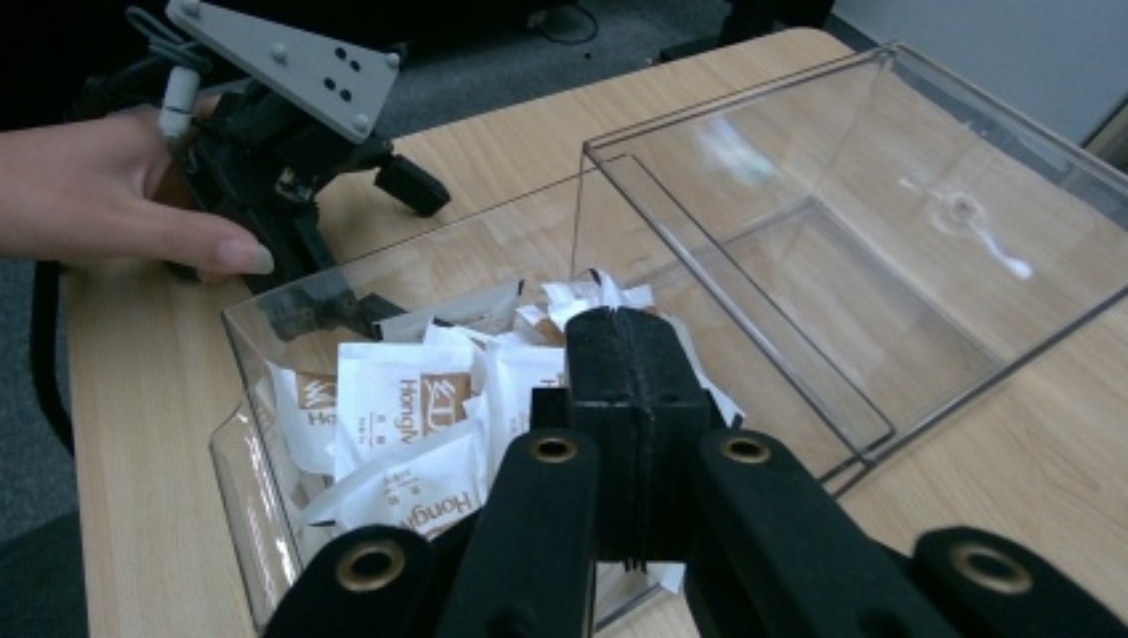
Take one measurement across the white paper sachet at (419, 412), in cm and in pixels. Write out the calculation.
Physical size ≈ 4.4 cm
Edges: (339, 412), (464, 412)
Apparent size = 464 − 339 = 125 px
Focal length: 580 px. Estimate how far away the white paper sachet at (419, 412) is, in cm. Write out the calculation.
Distance from the camera = focal length × physical size / apparent size = 580 × 4.4 / 125 = 20.4 cm
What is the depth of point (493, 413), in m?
0.21
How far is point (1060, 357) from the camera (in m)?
0.32
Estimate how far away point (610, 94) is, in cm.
44.5
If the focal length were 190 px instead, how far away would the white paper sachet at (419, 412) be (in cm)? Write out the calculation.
Distance from the camera = focal length × physical size / apparent size = 190 × 4.4 / 125 = 6.7 cm
